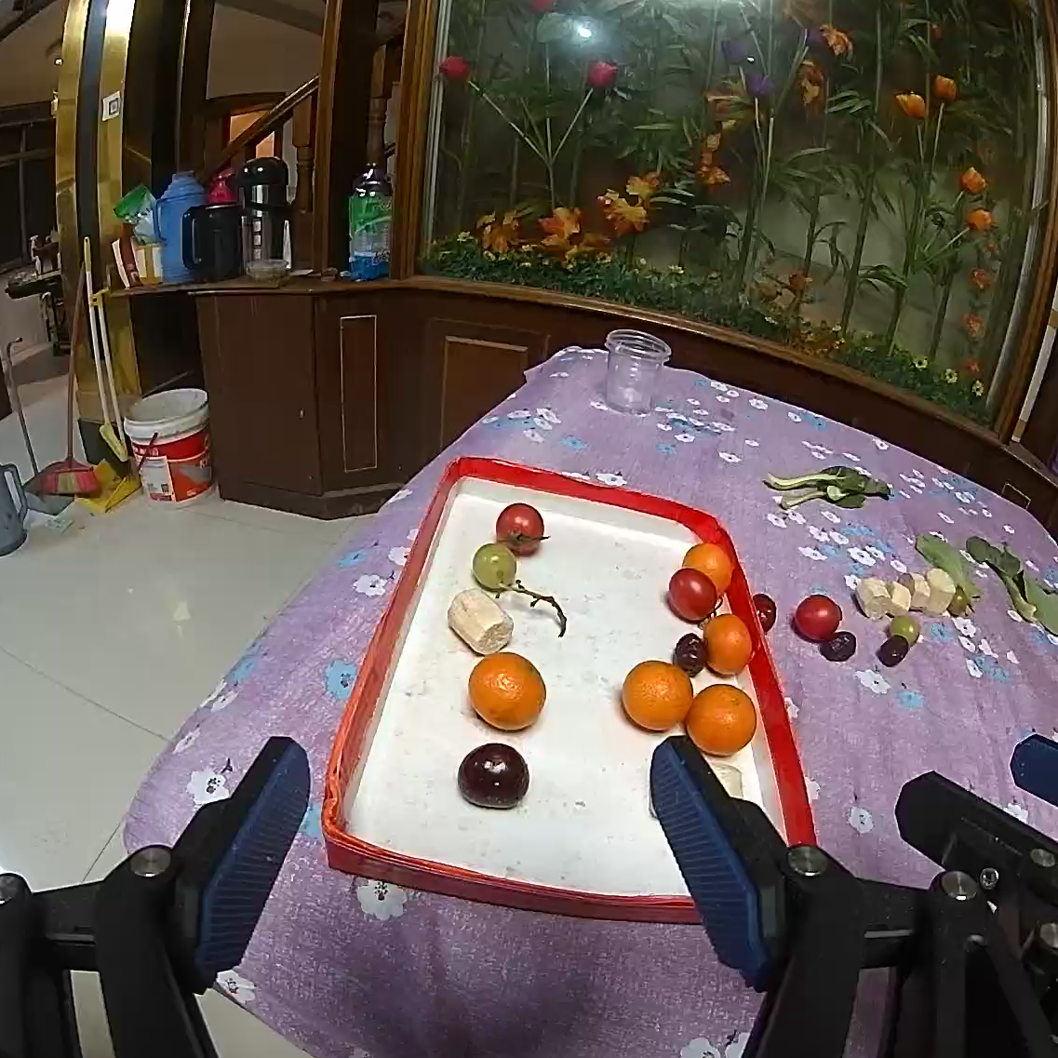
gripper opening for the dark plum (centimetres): 2.9
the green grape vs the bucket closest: green grape
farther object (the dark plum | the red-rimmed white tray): dark plum
